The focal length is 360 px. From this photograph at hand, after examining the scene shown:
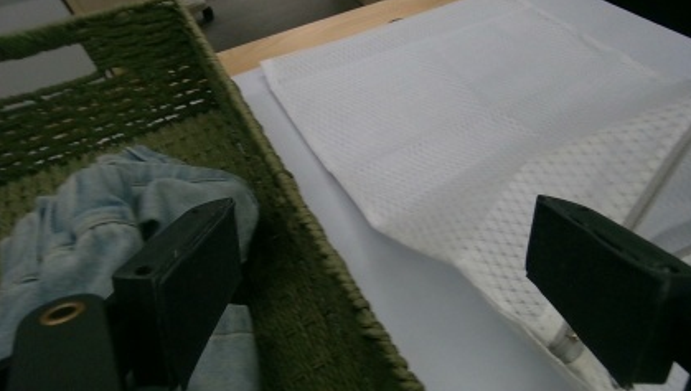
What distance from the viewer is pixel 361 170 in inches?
12.74

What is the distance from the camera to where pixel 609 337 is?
7.0 centimetres

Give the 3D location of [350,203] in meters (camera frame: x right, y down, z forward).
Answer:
(0.004, 0.007, 0.303)

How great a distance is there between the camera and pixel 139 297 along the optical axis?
2.40 inches

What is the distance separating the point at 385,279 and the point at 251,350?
0.108m

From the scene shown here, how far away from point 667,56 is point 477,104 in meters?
0.245

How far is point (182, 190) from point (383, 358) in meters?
0.163

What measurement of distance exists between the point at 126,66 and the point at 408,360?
0.337m

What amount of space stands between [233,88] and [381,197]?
14.9 centimetres

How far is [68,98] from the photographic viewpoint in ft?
1.035

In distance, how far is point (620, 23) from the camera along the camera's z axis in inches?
17.88

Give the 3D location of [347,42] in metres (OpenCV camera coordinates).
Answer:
(0.002, -0.193, 0.449)

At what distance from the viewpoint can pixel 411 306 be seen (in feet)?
0.817

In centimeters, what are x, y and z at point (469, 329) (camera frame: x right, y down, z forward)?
(8.3, 8.9, 23.8)

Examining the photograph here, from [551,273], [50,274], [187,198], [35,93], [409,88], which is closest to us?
[551,273]

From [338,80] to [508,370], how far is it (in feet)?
1.050

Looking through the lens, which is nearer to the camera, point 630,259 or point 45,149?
point 630,259

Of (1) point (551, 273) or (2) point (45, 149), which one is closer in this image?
(1) point (551, 273)

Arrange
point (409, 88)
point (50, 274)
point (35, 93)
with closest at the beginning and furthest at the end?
point (50, 274), point (35, 93), point (409, 88)

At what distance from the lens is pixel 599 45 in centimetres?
42.6

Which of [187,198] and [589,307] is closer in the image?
[589,307]

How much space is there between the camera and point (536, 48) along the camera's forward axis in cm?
42.7

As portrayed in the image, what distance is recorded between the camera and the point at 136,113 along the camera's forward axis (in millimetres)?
351
